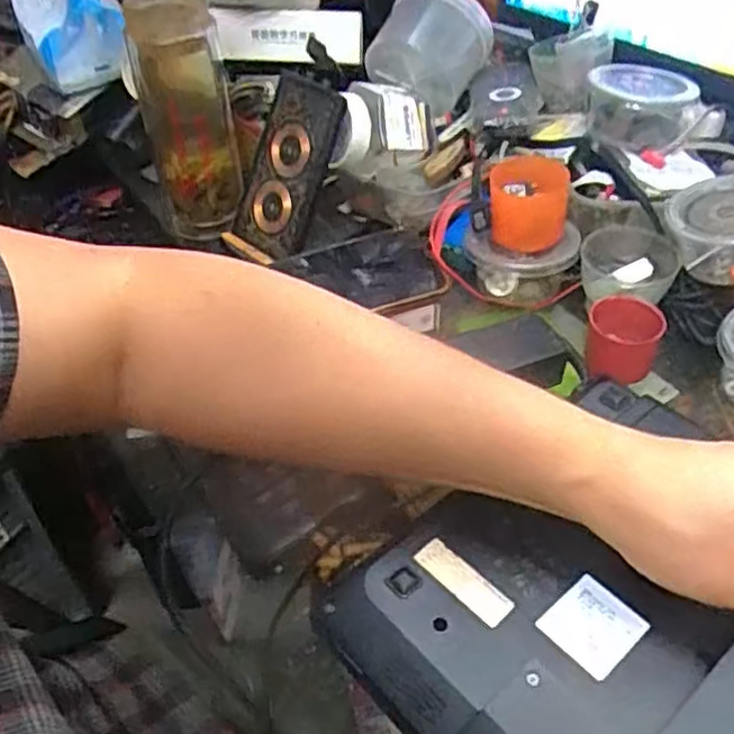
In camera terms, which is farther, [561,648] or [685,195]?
[685,195]

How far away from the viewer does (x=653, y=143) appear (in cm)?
56.6

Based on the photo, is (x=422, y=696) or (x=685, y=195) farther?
(x=685, y=195)

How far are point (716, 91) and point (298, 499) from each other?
426mm

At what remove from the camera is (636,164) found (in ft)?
1.83

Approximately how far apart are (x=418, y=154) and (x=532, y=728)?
40.9 cm

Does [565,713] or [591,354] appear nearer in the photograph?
[565,713]

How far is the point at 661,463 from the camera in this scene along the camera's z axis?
1.058ft

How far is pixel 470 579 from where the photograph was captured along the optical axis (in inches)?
14.23

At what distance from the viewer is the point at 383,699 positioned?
0.34 m

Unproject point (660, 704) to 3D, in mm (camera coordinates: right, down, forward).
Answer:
(119, 137, 312)

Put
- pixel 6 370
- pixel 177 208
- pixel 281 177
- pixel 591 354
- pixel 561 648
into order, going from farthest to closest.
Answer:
pixel 177 208 > pixel 281 177 > pixel 591 354 > pixel 561 648 > pixel 6 370

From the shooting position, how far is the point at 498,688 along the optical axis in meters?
0.32

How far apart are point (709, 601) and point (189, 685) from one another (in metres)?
0.39

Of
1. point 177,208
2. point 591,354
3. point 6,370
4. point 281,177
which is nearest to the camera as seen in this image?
point 6,370

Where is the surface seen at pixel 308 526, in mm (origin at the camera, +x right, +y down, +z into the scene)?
(-41, 113, 543)

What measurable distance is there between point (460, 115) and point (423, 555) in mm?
392

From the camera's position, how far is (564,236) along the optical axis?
21.57 inches

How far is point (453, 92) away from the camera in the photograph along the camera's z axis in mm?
626

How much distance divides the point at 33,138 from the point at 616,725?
684mm

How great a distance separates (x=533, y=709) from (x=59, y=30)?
67.7 cm

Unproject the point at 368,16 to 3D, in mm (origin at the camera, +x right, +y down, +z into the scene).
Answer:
(1, -283, 622)

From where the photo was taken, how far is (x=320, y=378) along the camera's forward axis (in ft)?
1.12
